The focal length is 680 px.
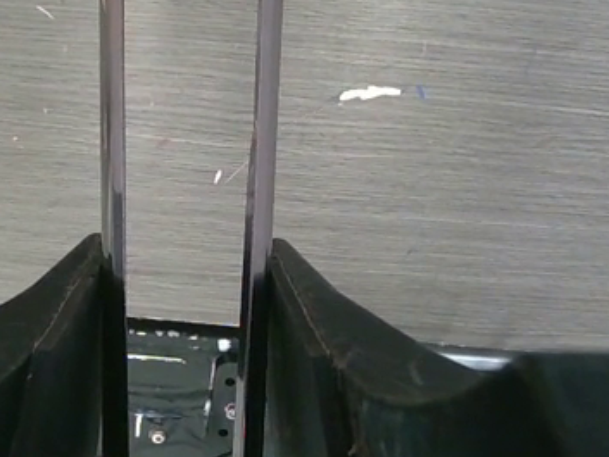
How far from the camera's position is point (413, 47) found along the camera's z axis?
349 millimetres

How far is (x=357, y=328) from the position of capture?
96mm

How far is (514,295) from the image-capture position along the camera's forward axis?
427 mm

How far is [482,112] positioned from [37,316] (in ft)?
1.034

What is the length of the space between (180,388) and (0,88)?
8.41 inches

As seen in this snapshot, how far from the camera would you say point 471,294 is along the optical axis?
42.2 centimetres

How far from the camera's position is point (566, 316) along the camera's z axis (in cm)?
43.8

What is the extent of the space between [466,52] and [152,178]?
17.6 cm

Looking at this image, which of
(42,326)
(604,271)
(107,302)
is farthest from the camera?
(604,271)

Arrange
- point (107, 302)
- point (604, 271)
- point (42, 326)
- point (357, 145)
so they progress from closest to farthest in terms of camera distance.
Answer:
point (42, 326) → point (107, 302) → point (357, 145) → point (604, 271)

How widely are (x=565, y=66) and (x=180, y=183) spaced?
209 millimetres

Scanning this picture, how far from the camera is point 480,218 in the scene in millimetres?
399

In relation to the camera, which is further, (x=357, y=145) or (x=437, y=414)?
(x=357, y=145)

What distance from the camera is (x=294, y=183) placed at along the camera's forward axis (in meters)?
0.374

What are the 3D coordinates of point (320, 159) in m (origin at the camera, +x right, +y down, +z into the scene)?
(0.008, -0.037, 0.370)

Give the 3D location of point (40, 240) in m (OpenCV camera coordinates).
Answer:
(-0.150, 0.008, 0.370)

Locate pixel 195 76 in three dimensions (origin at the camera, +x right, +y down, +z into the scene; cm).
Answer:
(-5.6, -7.8, 34.0)

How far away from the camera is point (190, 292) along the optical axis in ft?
1.306

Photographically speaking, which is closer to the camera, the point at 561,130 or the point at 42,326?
the point at 42,326

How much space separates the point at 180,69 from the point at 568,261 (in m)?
0.249

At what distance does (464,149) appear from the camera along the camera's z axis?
379 millimetres

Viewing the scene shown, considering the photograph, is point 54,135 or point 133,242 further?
point 133,242

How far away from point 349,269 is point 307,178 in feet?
0.208
